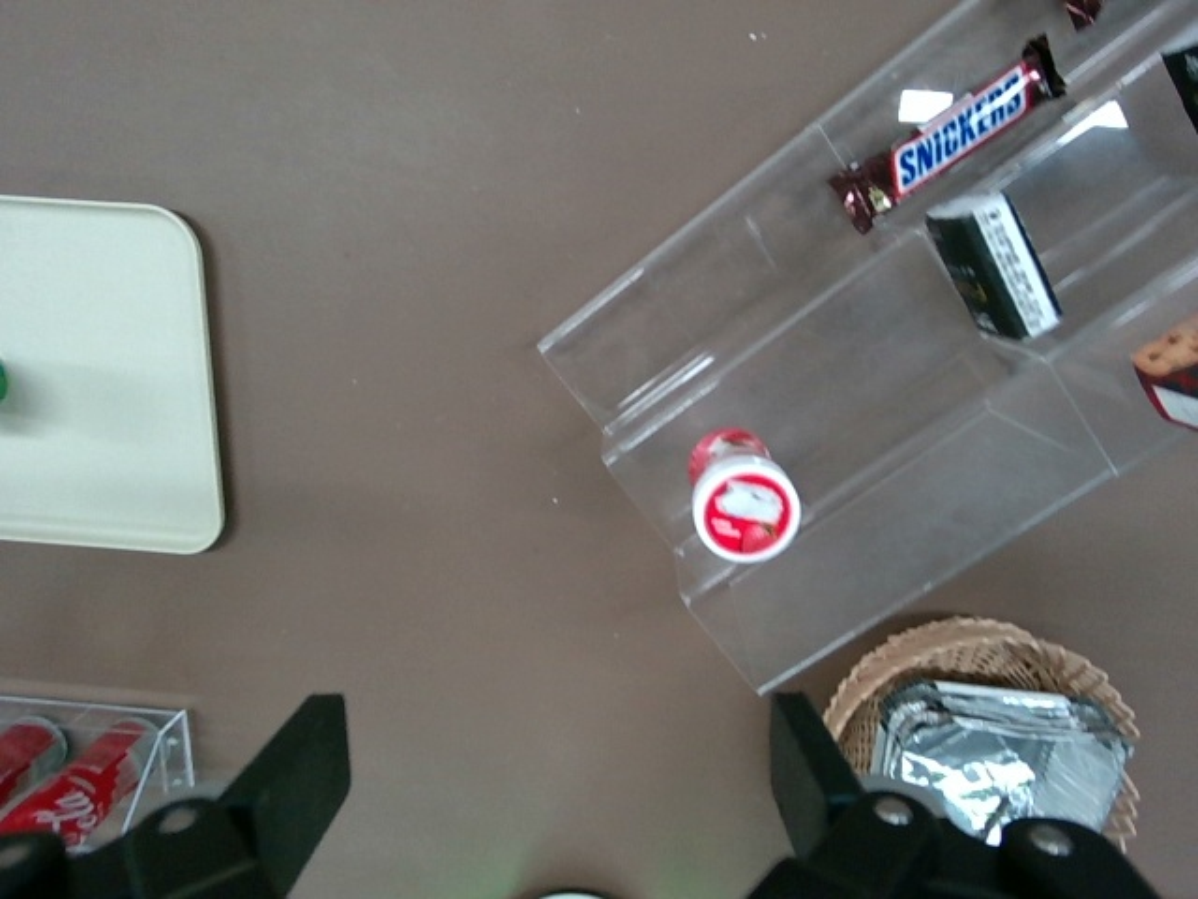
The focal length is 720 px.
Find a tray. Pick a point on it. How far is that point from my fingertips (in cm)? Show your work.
Where the fingertips would meet: at (562, 698), depth ≈ 15.5 cm
Tray: at (113, 375), depth ≈ 54.8 cm
Ahead = object depth − fingertip depth = 54.8 − 15.5 = 39.3 cm
Right of the fingertips ≈ -36.9 cm
Down from the fingertips ≈ -11.1 cm
Straight-line distance = √(ahead² + right² + down²) = √(39.3² + (-36.9)² + (-11.1)²) = 55.0 cm
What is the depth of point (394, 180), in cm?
50.2
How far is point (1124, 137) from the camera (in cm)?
45.5
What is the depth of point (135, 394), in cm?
55.1
